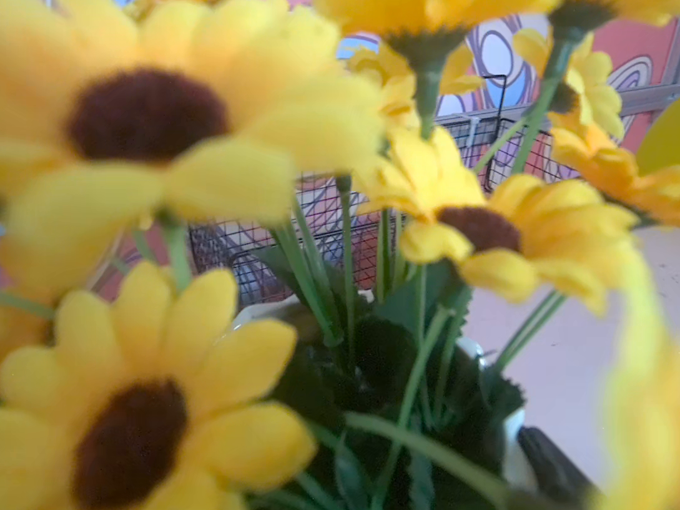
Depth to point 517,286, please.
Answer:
about 7.0 centimetres
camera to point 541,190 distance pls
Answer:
about 9.1 centimetres
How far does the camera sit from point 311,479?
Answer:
about 8.0 centimetres
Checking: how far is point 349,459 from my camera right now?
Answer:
about 8.4 centimetres
